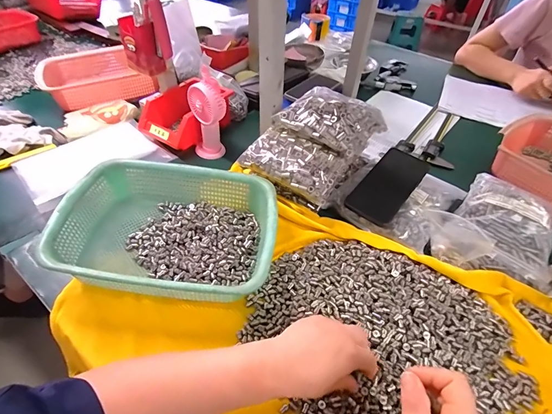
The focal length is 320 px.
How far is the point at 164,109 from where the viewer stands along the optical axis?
0.694 meters

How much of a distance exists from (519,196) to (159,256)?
584mm

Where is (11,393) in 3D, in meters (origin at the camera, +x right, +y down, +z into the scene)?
(-0.201, 0.142, 0.239)

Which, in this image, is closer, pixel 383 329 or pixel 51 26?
pixel 383 329

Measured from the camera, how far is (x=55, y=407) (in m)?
0.243

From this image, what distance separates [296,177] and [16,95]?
0.853 meters

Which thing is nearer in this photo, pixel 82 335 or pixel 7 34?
pixel 82 335

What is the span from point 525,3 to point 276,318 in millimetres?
1065

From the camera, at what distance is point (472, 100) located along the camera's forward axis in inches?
35.01

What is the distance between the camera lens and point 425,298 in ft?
1.434

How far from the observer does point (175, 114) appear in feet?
2.350

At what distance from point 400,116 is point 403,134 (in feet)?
0.246

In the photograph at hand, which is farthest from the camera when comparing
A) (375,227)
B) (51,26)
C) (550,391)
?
(51,26)

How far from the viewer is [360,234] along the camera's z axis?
0.514 metres

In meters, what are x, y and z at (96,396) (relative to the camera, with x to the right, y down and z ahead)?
(-0.153, 0.161, 0.270)

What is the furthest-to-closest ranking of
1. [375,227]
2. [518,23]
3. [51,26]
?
[51,26] > [518,23] > [375,227]

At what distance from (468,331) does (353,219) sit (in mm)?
226

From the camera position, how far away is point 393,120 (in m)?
0.795

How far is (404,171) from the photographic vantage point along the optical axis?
55.6 cm

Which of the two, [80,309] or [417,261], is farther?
[417,261]

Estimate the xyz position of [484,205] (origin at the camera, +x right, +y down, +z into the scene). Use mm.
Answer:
(335, -2, 533)

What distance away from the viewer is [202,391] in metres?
0.275

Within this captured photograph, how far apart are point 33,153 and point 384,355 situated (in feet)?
2.451
